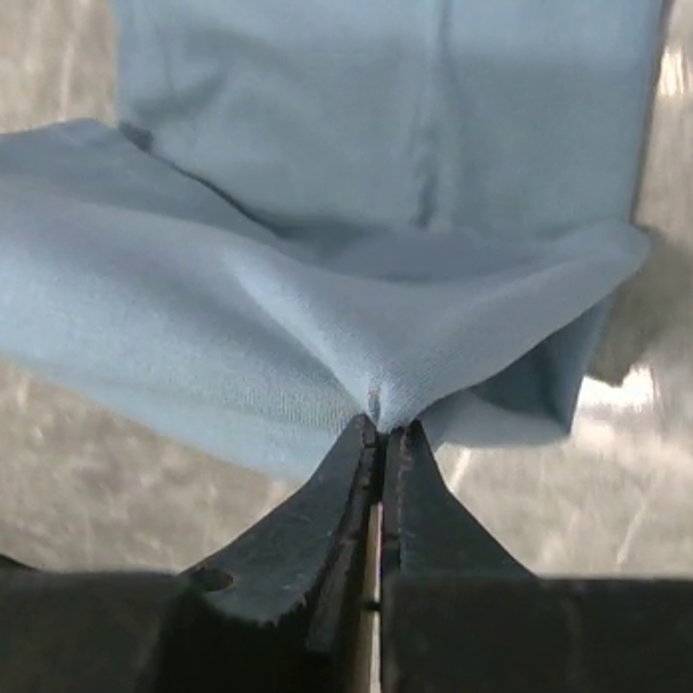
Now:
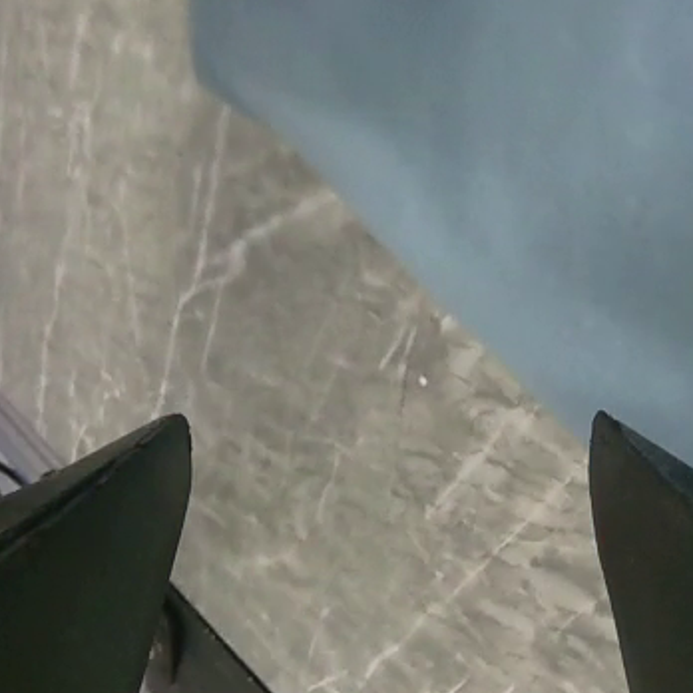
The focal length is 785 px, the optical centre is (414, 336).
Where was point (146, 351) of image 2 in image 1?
hidden
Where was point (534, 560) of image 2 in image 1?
hidden
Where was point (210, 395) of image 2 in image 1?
hidden
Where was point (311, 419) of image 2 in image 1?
hidden
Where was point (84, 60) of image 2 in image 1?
out of view
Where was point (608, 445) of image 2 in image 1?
on the gripper
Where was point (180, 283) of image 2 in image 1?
hidden
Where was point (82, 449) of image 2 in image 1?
out of view
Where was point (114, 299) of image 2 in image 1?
out of view
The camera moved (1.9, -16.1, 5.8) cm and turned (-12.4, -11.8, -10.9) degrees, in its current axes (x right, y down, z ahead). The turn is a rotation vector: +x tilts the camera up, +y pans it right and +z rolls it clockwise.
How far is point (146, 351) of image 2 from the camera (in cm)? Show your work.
Same point in image 1: hidden, so can't triangulate
Depth by eye ≈ 45.8 cm
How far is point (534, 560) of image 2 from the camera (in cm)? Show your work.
Same point in image 1: hidden, so can't triangulate
Depth by eye ≈ 28.0 cm
